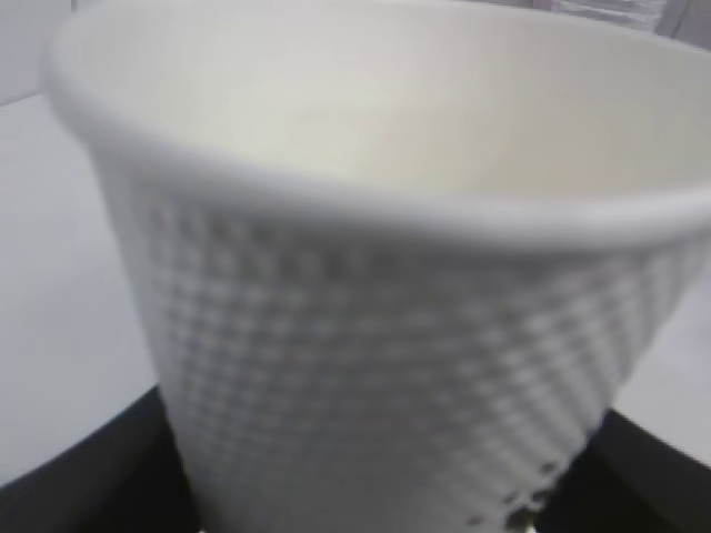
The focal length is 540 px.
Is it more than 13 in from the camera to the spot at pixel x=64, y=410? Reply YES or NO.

NO

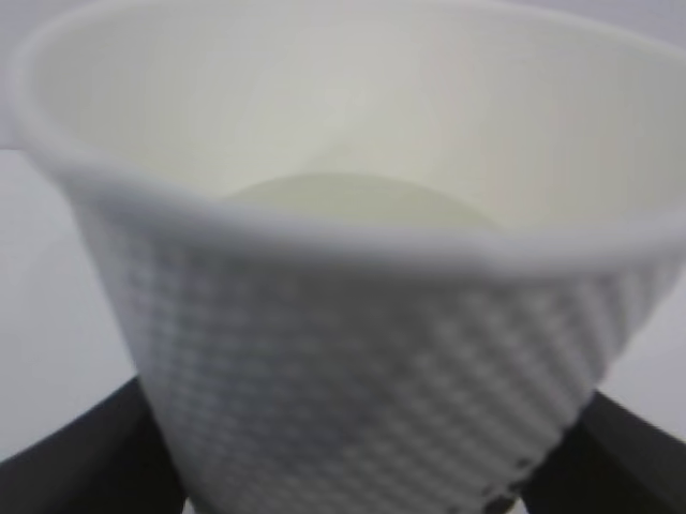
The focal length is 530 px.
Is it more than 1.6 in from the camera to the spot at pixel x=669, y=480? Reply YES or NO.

YES

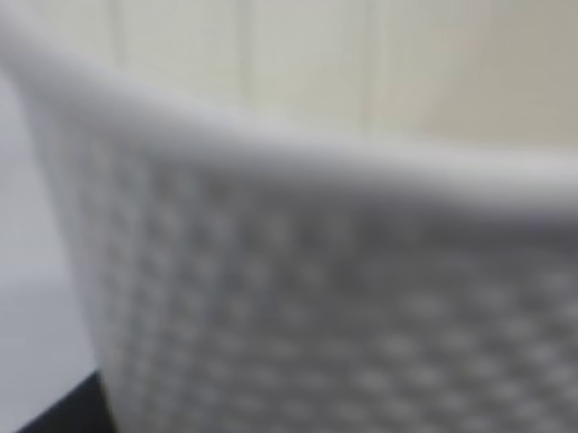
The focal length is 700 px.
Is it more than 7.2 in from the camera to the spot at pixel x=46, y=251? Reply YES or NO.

YES

